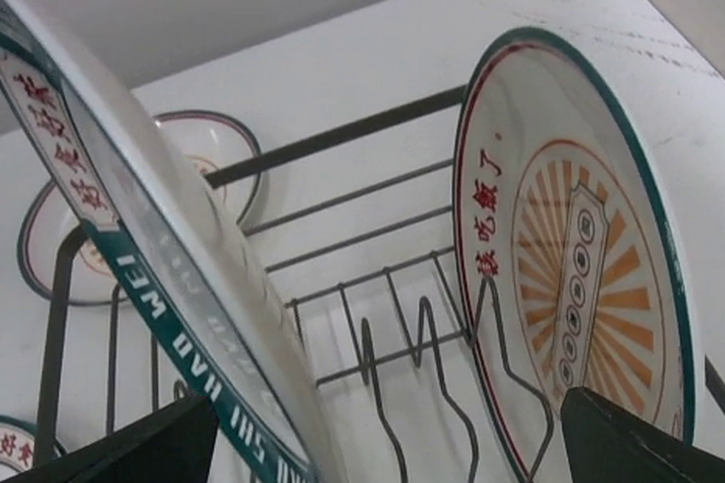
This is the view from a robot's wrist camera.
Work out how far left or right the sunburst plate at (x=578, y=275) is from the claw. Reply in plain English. To be in line with the sunburst plate at (x=578, y=275), the fingertips should slide 6.9 cm right.
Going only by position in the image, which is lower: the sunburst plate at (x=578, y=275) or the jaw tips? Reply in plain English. In the image, the jaw tips appear lower than the sunburst plate at (x=578, y=275).
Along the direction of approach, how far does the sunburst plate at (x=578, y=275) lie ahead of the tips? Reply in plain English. Counting only the direction the gripper points, the sunburst plate at (x=578, y=275) is ahead of the jaw tips by 8.2 cm.
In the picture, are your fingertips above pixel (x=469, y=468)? Yes.
